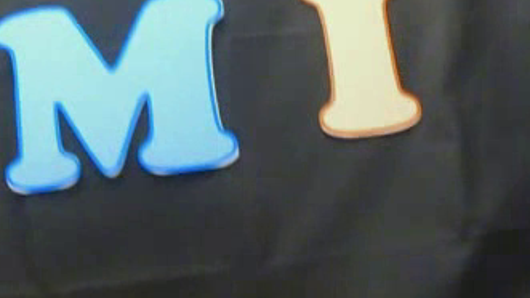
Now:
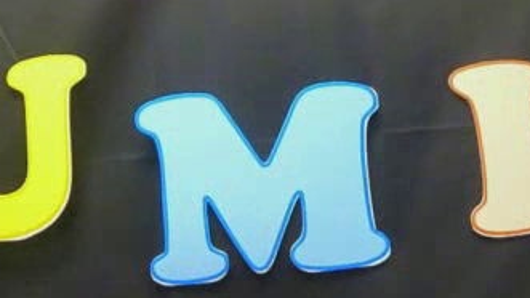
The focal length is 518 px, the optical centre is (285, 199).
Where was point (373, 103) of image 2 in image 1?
[219, 9]
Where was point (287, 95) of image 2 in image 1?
[135, 5]
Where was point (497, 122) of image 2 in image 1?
[345, 26]
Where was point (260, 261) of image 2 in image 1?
[110, 165]
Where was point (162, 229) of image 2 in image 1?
[17, 137]
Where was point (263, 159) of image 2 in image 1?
[111, 65]
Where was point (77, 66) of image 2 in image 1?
out of view
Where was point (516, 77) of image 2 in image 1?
out of view
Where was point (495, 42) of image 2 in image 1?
out of view
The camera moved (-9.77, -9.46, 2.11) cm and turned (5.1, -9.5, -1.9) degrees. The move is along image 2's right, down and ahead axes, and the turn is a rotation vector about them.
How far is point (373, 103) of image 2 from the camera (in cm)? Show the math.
In image 1: (219, 9)
Lens distortion: too large to triangulate
Depth ≈ 73.9 cm
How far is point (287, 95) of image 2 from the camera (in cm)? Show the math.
In image 1: (135, 5)
Lens distortion: too large to triangulate
Depth ≈ 73.2 cm
